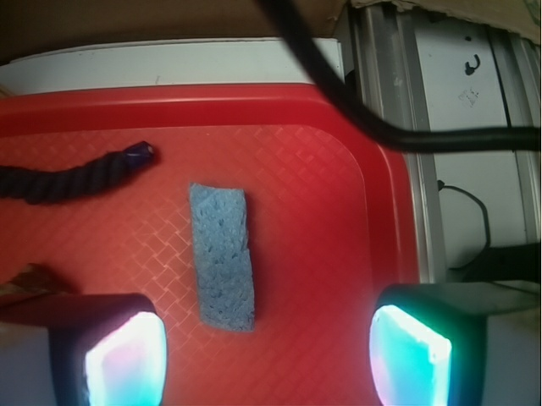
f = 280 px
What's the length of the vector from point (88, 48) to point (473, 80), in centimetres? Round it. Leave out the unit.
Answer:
25
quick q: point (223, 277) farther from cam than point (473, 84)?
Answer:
no
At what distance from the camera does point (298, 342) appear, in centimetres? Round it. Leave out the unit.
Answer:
14
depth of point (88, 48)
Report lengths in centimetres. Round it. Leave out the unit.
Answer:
17
